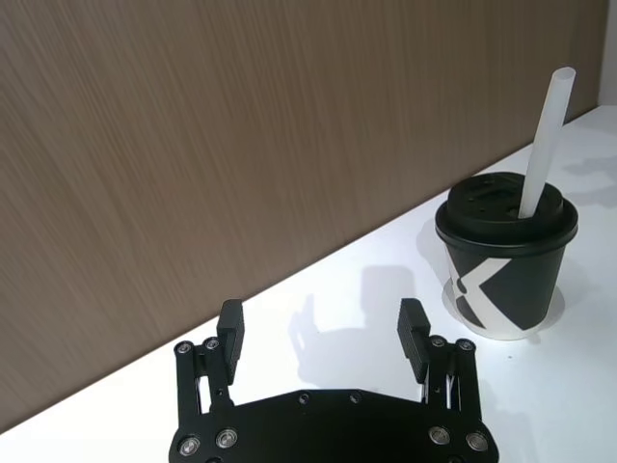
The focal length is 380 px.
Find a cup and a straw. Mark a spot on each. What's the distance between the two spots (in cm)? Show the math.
Cup: pixel (504, 258), depth ≈ 24.0 cm
Straw: pixel (532, 190), depth ≈ 22.4 cm
Difference in the image plane ≈ 4.2 cm
Depth difference = 24.0 − 22.4 = 1.6 cm
Straight-line distance = √(difference in the image plane² + depth difference²) = √(4.2² + 1.6²) = 4.5 cm
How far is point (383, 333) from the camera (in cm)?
32.6
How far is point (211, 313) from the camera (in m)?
0.398
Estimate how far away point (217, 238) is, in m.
0.373
